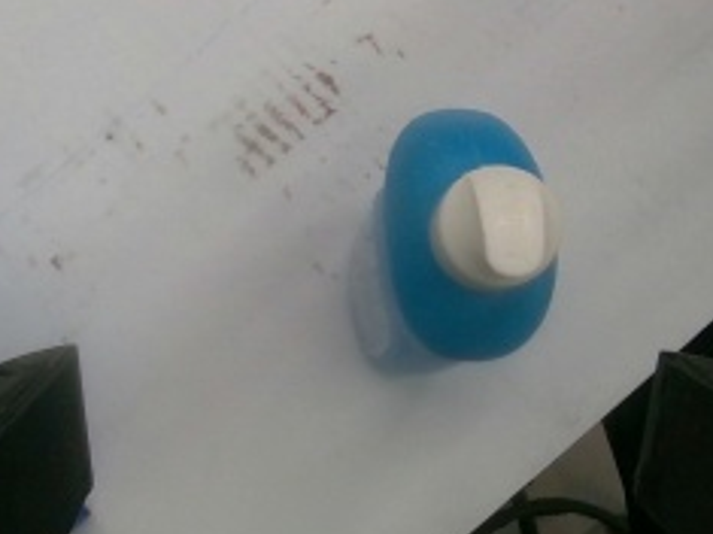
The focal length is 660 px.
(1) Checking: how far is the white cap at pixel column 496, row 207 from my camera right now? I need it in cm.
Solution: 16.6 cm
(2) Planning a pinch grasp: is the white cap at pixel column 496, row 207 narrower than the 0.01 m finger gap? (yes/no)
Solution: no
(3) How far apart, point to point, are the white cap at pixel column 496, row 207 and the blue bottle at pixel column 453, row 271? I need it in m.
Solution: 0.020 m
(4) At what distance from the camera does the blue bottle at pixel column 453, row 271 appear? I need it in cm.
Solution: 17.6 cm
